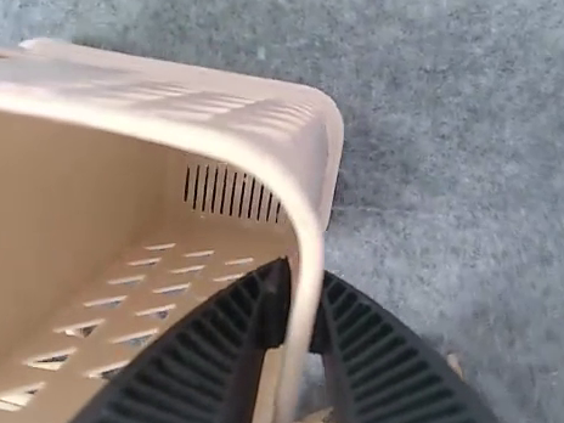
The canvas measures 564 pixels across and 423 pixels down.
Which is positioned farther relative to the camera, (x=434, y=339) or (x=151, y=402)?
(x=434, y=339)

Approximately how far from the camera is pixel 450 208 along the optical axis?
239 millimetres

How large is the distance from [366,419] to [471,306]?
0.169 metres

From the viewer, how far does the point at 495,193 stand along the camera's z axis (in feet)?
0.776

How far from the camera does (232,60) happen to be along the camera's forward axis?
0.829 ft

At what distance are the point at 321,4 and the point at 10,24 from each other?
150mm

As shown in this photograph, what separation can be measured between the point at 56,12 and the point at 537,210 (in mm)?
242

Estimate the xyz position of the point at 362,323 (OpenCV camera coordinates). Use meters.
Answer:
(0.016, 0.022, 0.109)

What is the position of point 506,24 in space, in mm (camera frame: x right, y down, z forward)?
(99, -82, 235)

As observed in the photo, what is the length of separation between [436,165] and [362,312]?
14.4cm

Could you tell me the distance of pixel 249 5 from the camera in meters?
0.252

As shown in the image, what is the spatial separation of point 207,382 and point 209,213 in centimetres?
15.8

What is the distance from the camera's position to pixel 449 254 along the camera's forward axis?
240 mm

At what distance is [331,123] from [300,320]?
14.6 centimetres

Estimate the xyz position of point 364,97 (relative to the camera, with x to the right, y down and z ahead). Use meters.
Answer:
(0.037, -0.051, 0.244)

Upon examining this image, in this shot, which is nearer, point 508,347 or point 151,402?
point 151,402

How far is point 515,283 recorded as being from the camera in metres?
0.236

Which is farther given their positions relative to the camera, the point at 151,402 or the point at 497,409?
the point at 497,409

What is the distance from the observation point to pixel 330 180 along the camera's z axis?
246 mm

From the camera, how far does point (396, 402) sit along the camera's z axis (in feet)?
0.289

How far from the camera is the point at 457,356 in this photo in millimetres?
240
